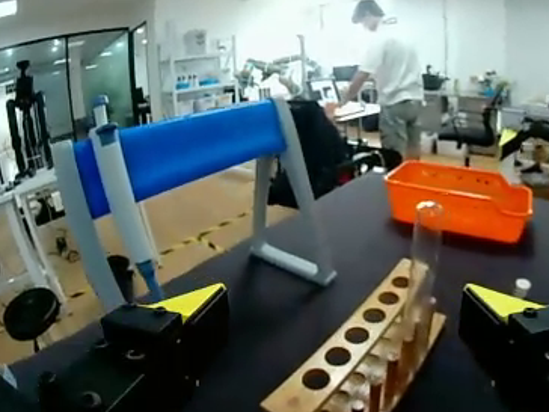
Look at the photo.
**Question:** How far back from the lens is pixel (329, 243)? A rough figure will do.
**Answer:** Somewhere near 58 centimeters.

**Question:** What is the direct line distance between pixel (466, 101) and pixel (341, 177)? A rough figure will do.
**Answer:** I get 304 centimeters.

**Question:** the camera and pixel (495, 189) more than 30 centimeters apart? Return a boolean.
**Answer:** true

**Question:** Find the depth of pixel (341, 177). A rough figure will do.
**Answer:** I'd estimate 145 centimeters.

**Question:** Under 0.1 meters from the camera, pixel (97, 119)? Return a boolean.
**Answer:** false

